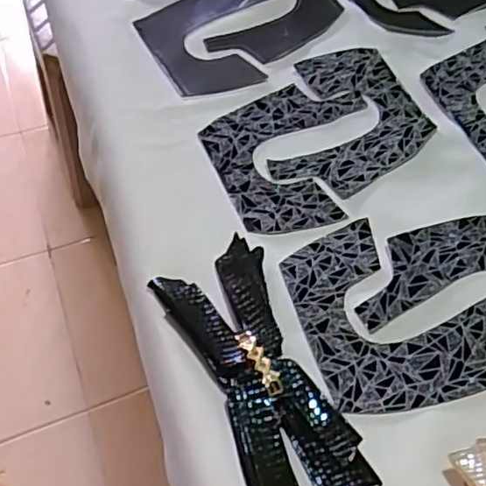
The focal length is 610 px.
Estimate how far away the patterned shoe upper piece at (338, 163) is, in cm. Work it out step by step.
Opposite edges: (233, 203), (403, 87)
Physical size ~ 22.2 cm
Size in pixels = sqrt((403 - 233)**2 + (203 - 87)**2) = 206 px
Depth = focal length * physical size / size in pixels = 610 * 22.2 / 206 = 65.7 cm
